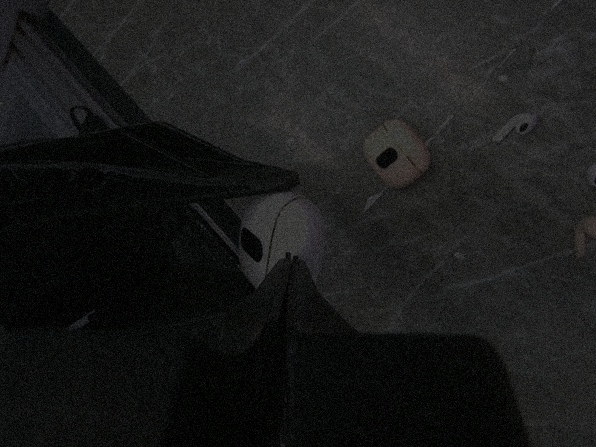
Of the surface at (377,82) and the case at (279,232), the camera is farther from the surface at (377,82).
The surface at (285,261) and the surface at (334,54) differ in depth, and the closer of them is the surface at (285,261).
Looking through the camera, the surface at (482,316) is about 30.6 cm away.
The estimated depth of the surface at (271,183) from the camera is 15.4 cm.
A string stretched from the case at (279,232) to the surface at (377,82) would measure 22.0 cm.
